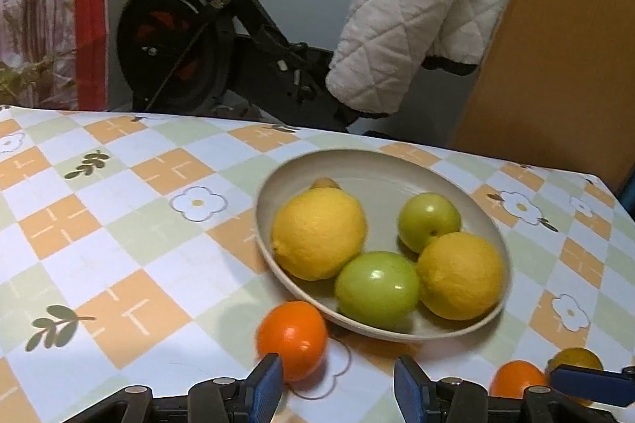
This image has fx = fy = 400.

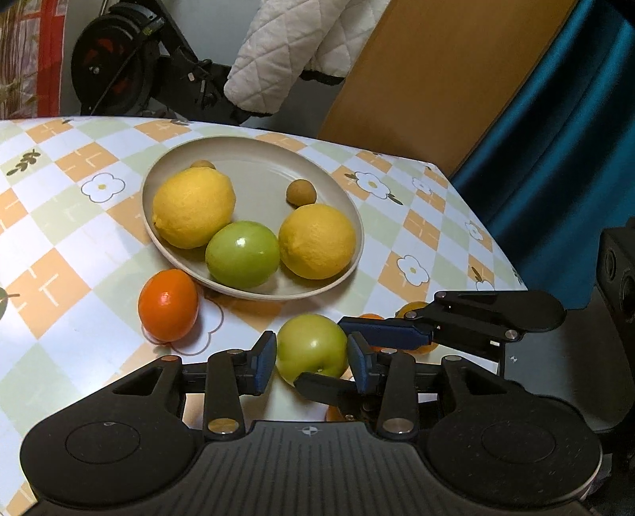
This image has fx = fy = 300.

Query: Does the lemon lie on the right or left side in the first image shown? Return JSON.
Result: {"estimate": "right"}
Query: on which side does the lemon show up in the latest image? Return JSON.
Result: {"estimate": "left"}
